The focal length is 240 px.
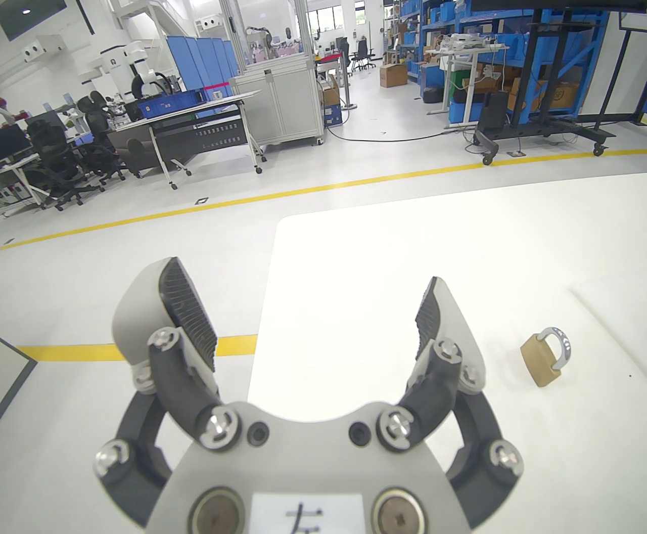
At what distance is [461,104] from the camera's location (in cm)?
253.6

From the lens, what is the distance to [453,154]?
2.138 m

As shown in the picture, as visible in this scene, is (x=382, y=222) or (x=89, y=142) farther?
(x=89, y=142)

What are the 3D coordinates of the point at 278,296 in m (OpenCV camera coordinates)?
(-0.054, 0.044, 0.378)

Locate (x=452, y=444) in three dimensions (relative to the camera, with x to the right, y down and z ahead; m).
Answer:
(0.132, 0.168, 0.219)

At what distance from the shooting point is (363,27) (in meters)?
5.648

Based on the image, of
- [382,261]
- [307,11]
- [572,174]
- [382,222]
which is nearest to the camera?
[382,261]

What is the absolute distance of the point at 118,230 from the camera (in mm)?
2239

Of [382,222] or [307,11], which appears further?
[307,11]

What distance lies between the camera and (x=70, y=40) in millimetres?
3939

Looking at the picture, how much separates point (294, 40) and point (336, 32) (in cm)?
483.1

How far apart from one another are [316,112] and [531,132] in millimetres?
2093

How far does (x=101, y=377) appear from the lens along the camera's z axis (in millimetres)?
1107

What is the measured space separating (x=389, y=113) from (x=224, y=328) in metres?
3.677

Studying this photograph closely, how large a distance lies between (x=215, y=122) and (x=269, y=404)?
2.937m

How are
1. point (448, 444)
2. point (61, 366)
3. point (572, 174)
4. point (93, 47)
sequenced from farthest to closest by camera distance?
point (93, 47), point (572, 174), point (61, 366), point (448, 444)

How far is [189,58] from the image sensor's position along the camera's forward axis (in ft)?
16.424

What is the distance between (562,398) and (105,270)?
7.959 feet

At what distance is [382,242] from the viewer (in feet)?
1.382

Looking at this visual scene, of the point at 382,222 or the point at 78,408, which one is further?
the point at 78,408

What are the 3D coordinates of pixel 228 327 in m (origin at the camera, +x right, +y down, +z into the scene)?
(-0.425, 0.300, 1.198)

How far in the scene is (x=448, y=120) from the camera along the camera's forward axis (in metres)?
2.790

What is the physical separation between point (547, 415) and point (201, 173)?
3.436 m
